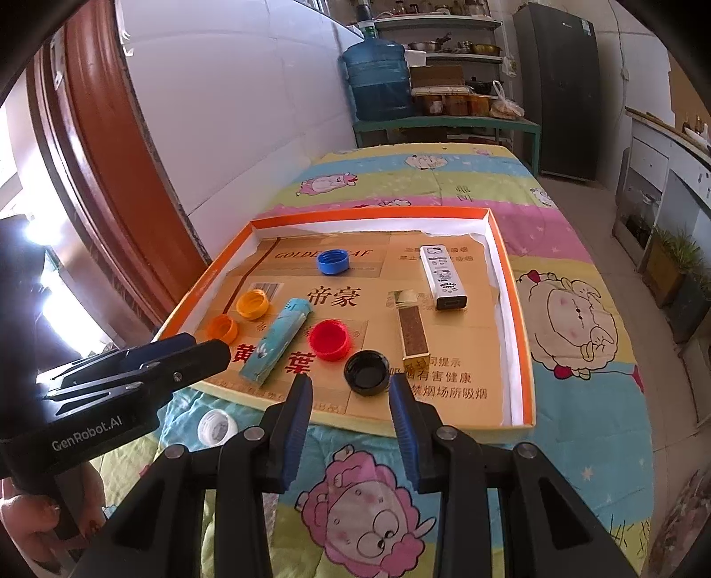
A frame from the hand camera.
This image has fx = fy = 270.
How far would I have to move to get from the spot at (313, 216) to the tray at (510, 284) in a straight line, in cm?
23cm.
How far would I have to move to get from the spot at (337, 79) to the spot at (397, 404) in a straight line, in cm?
115cm.
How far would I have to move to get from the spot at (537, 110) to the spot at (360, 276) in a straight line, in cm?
218cm.
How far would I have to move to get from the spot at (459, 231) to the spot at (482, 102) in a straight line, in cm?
106cm.
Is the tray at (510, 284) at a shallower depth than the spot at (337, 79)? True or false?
True.
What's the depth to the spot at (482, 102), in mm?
808mm.
